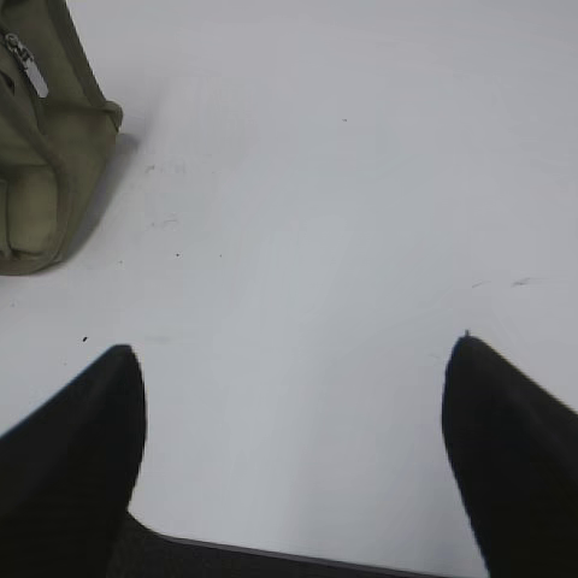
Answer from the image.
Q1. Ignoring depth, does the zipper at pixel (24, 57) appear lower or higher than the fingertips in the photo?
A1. higher

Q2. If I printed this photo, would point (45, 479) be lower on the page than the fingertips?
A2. yes

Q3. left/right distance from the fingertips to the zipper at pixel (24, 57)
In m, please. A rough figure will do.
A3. left: 0.14 m

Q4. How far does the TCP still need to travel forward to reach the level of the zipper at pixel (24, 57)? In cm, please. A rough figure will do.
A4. approximately 25 cm

